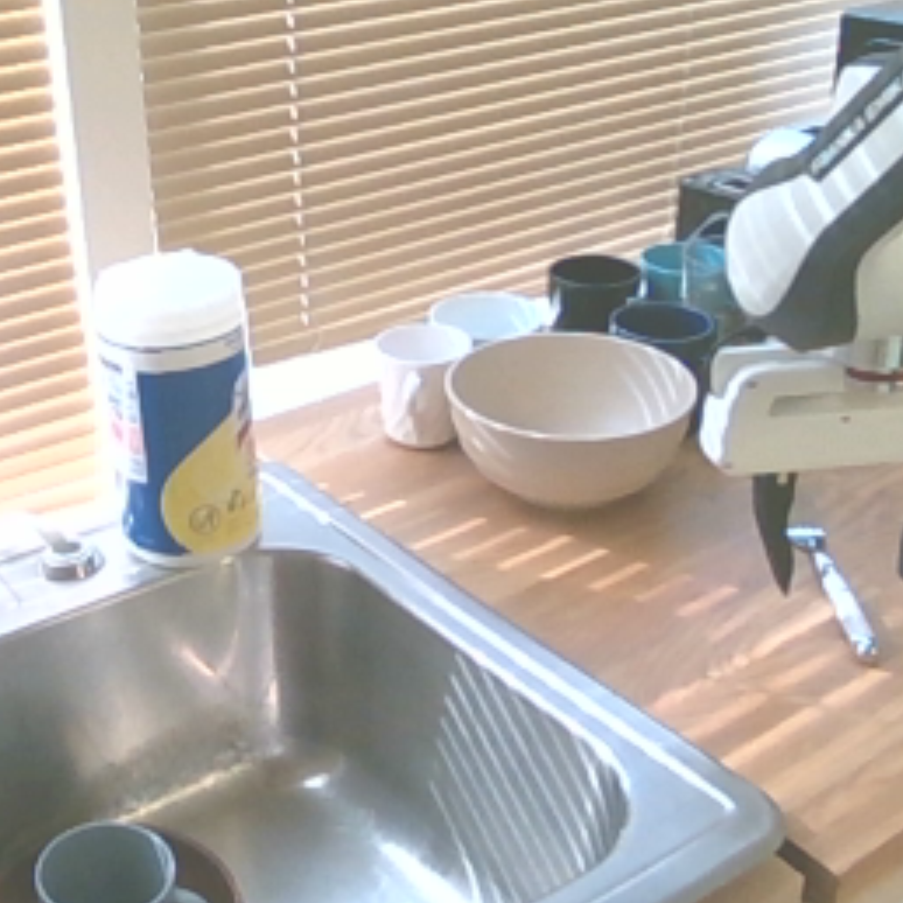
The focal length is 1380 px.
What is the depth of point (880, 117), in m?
0.60
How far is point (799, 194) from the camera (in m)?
0.66
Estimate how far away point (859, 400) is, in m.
0.83
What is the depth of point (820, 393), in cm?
83.1
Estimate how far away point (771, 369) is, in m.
0.82
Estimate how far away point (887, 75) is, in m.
0.59
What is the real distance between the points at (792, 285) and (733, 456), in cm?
20.1
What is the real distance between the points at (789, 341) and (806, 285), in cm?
4.1
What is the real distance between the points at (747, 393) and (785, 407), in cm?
2.9
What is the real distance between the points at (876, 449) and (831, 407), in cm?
4.2
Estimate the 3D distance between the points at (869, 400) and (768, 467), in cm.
7.1
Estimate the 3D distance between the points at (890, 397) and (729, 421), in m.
0.10
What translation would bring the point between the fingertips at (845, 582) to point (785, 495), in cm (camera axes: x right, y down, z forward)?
-5.5, -6.2, -4.1
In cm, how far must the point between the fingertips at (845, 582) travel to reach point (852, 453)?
11.0
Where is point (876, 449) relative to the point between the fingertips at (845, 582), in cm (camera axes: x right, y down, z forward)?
-0.7, -9.2, -6.1
